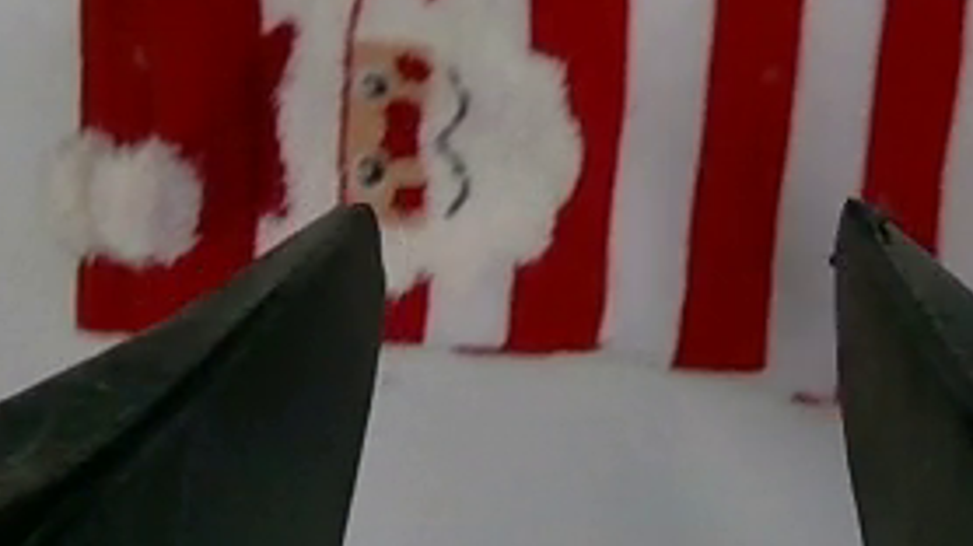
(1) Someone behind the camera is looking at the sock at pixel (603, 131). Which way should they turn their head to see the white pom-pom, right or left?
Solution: left
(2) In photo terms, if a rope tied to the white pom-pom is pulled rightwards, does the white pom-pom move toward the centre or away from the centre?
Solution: toward the centre
